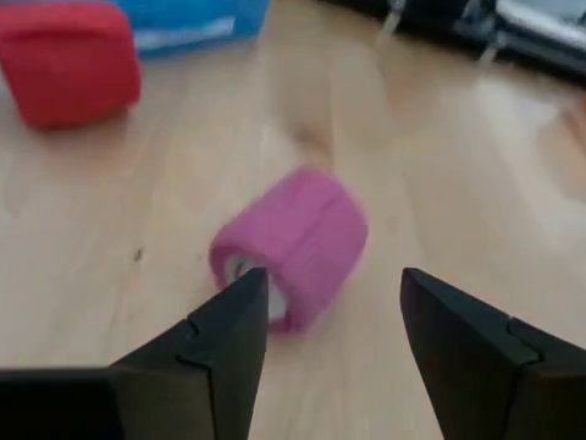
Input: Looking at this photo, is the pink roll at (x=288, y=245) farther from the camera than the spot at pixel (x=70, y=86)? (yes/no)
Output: No
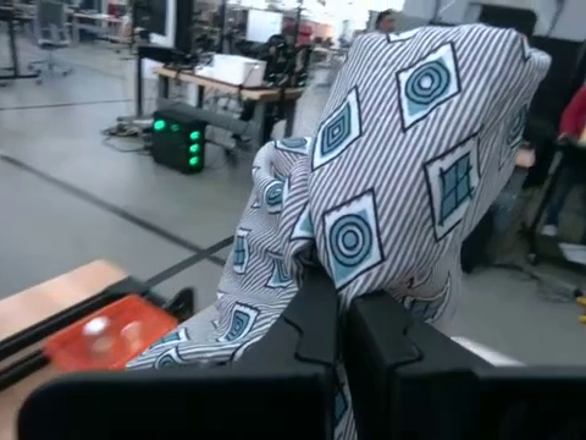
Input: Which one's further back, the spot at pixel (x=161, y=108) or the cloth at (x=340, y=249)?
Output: spot at pixel (x=161, y=108)
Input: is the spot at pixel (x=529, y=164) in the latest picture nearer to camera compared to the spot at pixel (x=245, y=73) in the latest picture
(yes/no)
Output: Yes
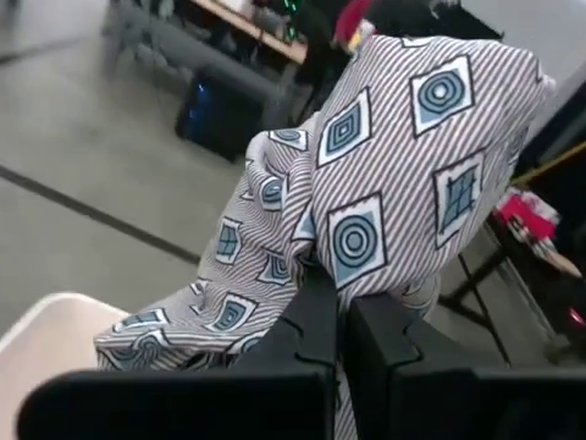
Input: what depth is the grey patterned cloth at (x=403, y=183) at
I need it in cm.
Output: 9.2
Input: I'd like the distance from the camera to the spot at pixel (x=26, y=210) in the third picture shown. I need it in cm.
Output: 167.3
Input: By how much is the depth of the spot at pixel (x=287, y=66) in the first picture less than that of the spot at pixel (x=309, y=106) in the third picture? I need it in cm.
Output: 297.8
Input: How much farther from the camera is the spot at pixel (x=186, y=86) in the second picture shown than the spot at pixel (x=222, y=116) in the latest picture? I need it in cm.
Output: 111.9
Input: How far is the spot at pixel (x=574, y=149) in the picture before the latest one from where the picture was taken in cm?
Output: 275.6
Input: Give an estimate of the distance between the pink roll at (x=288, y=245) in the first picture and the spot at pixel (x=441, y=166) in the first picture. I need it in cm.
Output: 17.2
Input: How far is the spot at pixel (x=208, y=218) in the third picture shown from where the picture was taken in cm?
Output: 221.9
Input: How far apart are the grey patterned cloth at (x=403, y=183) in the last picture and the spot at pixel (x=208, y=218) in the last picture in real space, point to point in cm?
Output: 218.4
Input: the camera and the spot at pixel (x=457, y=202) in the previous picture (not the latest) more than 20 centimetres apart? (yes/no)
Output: No
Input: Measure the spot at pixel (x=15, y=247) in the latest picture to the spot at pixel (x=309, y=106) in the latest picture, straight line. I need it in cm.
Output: 234.8
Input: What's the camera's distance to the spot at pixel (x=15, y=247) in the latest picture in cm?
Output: 152.5
